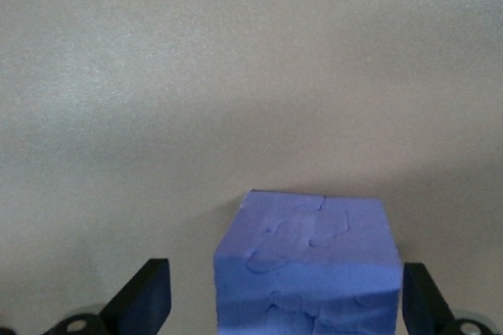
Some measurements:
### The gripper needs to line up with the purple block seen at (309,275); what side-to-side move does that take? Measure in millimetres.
right 10

